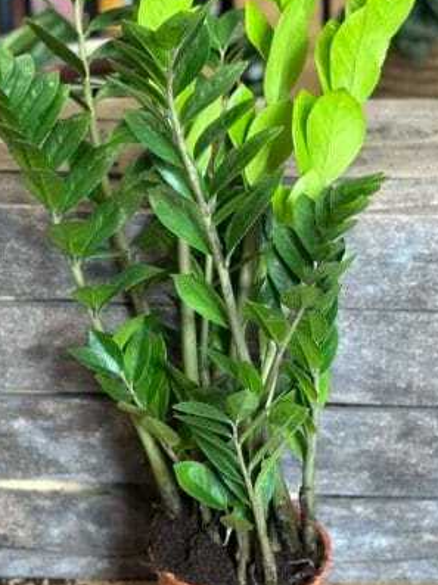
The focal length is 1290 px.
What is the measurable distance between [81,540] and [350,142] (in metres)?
0.61

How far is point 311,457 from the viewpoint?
4.10ft

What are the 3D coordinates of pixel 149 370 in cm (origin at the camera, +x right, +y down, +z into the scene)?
(-7, 7, 122)

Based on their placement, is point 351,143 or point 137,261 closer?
point 351,143

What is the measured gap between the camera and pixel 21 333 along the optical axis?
1374 mm

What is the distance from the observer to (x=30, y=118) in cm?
114

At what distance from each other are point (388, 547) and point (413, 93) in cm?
136

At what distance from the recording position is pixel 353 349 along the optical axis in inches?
53.5

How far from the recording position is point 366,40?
1.09m

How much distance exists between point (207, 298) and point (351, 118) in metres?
0.21

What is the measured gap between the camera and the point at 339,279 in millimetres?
1212

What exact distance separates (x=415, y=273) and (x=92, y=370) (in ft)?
1.13

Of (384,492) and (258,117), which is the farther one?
(384,492)

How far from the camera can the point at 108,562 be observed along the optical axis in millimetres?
1489

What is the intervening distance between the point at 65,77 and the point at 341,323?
0.82m

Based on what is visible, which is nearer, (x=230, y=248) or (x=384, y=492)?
(x=230, y=248)

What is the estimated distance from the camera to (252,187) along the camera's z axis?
1121 mm

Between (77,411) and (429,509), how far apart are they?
402mm

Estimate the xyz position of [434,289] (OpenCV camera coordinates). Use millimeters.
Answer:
(221, -3, 1327)

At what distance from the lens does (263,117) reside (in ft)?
3.92

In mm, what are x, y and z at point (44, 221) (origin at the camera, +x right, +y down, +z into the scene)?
(-179, -73, 1324)
